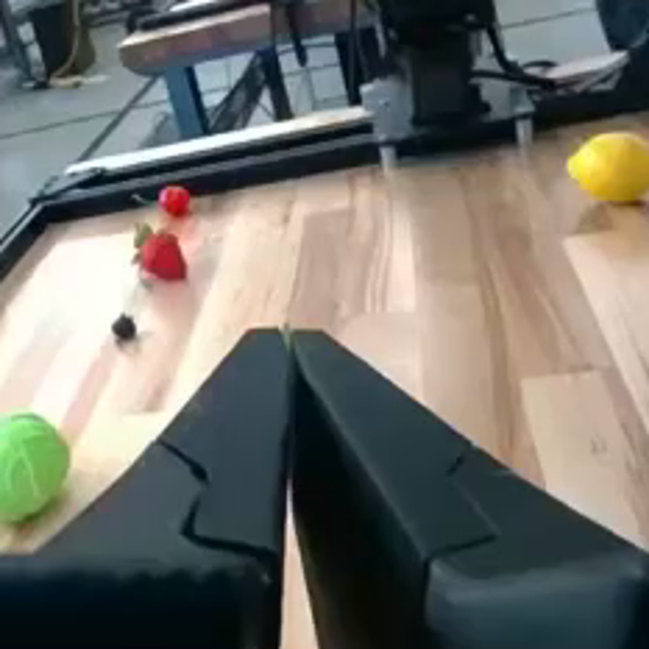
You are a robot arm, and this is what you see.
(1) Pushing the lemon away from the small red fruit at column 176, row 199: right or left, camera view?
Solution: right
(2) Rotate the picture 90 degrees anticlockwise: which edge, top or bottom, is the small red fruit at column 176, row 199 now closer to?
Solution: bottom
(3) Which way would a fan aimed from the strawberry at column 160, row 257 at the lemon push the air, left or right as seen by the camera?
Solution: right
